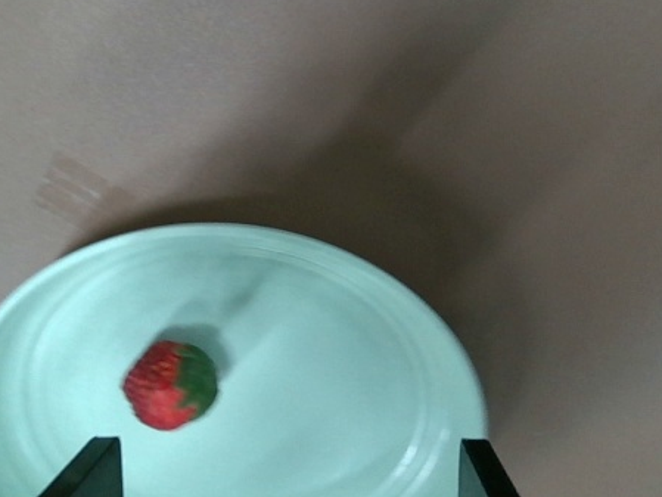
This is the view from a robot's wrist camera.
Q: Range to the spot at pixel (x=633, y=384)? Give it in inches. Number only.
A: 9.5
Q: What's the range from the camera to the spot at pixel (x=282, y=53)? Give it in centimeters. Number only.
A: 17.6
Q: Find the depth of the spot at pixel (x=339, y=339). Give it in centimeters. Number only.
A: 21.9
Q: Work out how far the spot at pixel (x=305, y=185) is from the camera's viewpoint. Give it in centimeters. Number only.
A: 19.6
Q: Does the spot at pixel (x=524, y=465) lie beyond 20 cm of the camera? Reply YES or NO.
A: YES.
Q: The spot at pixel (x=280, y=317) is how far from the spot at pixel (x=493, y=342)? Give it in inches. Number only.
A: 3.4
